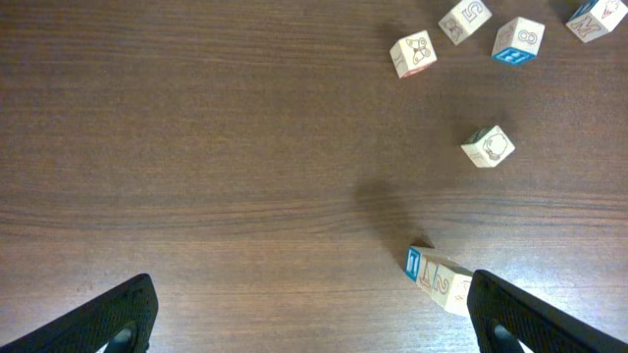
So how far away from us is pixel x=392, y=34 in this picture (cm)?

32.9 cm.

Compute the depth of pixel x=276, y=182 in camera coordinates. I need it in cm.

32.3 cm.

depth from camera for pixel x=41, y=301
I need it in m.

0.307 m.

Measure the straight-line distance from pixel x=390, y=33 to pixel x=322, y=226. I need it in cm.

21.2 cm.

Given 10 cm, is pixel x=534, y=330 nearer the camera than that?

Yes.

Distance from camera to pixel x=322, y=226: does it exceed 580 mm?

No.

